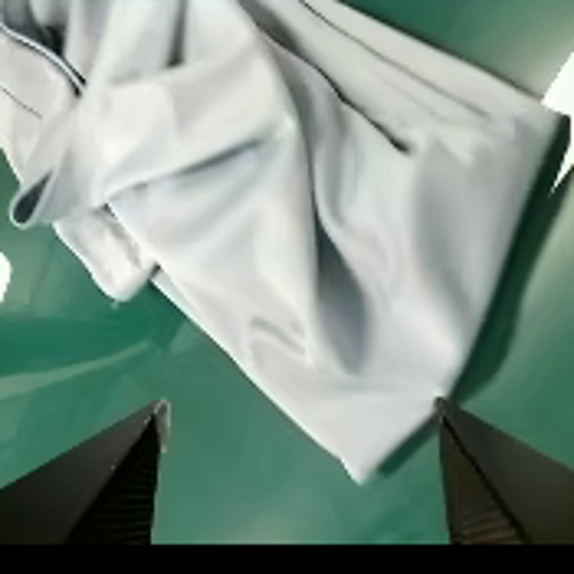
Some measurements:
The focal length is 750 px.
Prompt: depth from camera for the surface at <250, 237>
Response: About 27.2 centimeters.

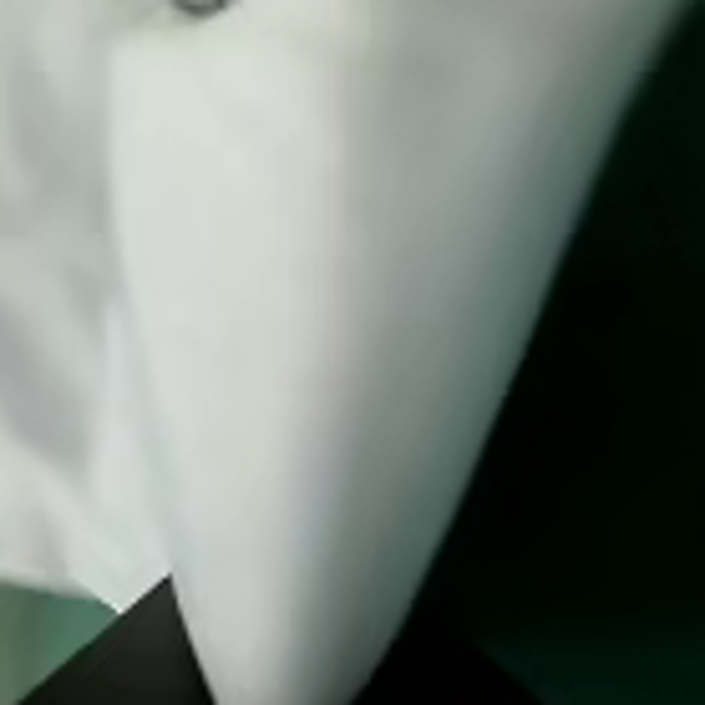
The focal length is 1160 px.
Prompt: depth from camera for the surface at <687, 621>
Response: About 14.6 centimeters.

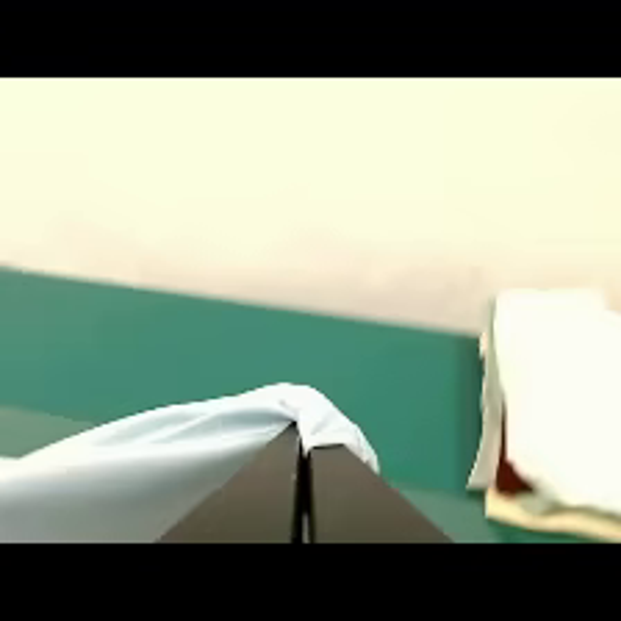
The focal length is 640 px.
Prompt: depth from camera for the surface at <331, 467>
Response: About 13.5 centimeters.

